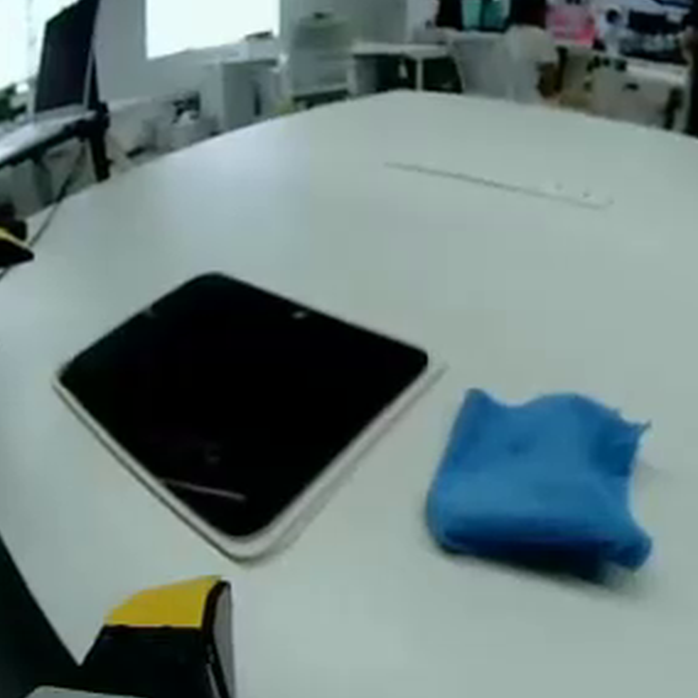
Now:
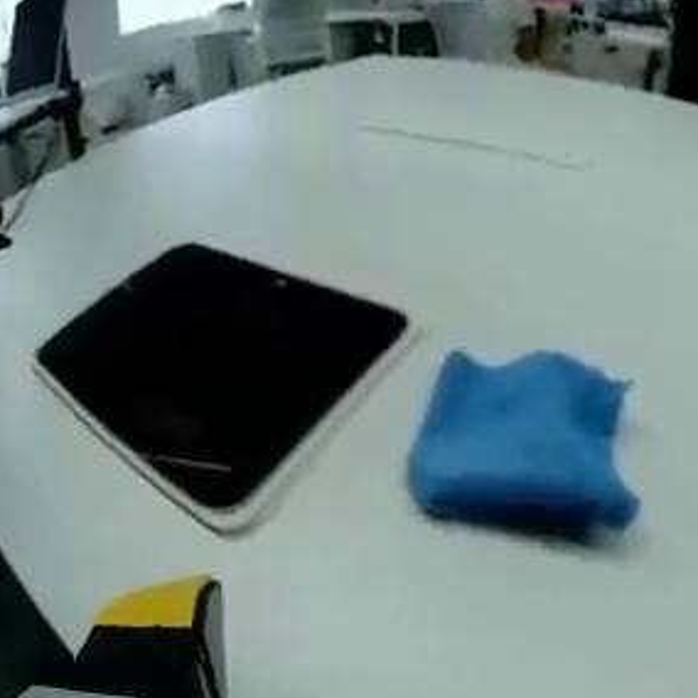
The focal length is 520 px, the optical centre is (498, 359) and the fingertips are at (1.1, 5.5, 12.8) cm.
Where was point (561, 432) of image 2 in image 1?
[577, 472]
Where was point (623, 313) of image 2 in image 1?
[640, 354]
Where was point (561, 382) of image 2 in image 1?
[578, 422]
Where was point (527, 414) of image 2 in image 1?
[543, 454]
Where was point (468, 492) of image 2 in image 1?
[483, 530]
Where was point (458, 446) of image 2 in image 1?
[474, 484]
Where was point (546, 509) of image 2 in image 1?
[560, 549]
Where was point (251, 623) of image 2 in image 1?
[264, 651]
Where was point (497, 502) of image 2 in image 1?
[512, 541]
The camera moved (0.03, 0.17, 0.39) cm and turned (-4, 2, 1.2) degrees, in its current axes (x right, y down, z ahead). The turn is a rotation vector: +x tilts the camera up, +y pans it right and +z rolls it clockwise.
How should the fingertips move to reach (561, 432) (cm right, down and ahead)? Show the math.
Match in image 1: (577, 472)
Lens distortion: small
Corrected for the turn = (577, 472) rotated by (4, -2, -1.2) degrees = (560, 433)
Parallax in x = 560 - 561 = -1 px, too small to triangulate
Depth by eye ≈ 21.0 cm
Right of the camera = (x - centre x) * depth / focal length = (561 - 498) * 21.0 / 520 = 2.5 cm
Down from the camera = (y - centre y) * depth / focal length = (432 - 359) * 21.0 / 520 = 2.9 cm
Offset = (right, down, depth) - fingertips = (2.5, 2.9, 21.0) - (1.1, 5.5, 12.8) = (1.4, -2.6, 8.2) cm
If I closed now, would that point be between the fingertips? no
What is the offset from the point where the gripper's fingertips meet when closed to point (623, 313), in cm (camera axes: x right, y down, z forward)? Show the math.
Match in image 1: (640, 354)
Lens distortion: small
Corrected for the turn = (640, 354) rotated by (4, -2, -1.2) degrees = (621, 315)
Parallax in x = 621 - 623 = -2 px, too small to triangulate
Depth by eye ≈ 32.5 cm
Right of the camera ≈ 8.0 cm
Down from the camera ≈ -3.0 cm
Offset = (right, down, depth) - fingertips = (8.0, -3.0, 32.5) - (1.1, 5.5, 12.8) = (6.9, -8.5, 19.7) cm
If I closed now, would that point be between the fingertips? no
